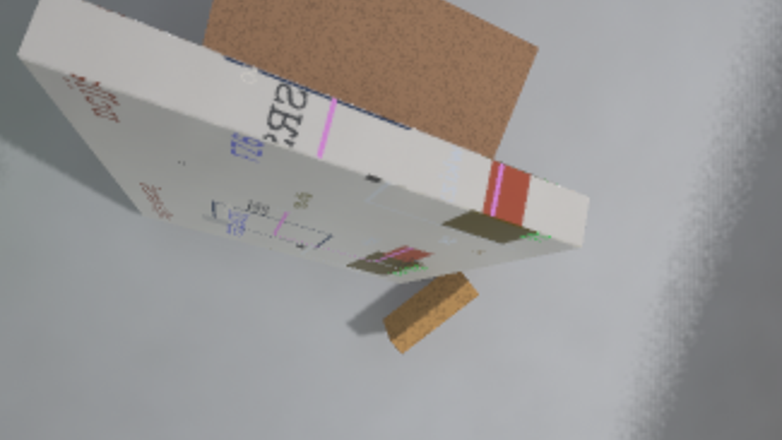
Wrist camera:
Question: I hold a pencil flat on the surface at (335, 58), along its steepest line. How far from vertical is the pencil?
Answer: around 90 deg

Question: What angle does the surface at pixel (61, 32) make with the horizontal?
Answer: around 28 deg

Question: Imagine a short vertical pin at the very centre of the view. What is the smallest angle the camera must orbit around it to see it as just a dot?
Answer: around 19 deg

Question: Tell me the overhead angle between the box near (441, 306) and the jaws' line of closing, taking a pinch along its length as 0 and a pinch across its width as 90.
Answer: around 36 deg

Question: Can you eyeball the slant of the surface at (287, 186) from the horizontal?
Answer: around 62 deg

